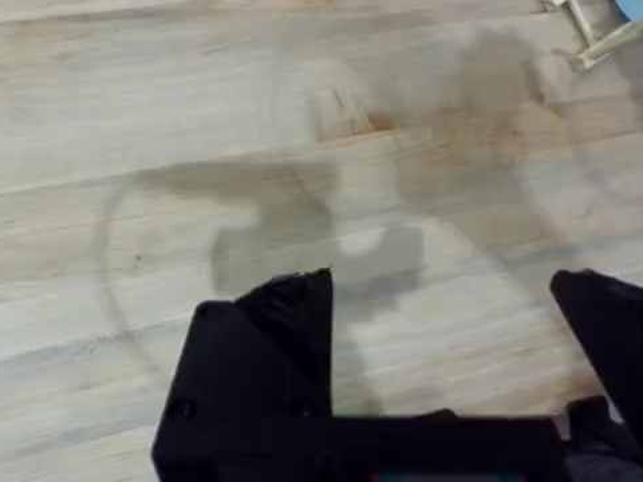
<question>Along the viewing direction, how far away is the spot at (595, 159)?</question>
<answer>around 50.5 centimeters</answer>
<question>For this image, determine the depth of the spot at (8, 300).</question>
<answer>around 42.5 centimeters</answer>
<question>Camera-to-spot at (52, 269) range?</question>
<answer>around 42.8 centimeters</answer>
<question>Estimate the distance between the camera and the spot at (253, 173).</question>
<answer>around 45.0 centimeters</answer>
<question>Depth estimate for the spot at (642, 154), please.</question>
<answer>around 51.3 centimeters</answer>
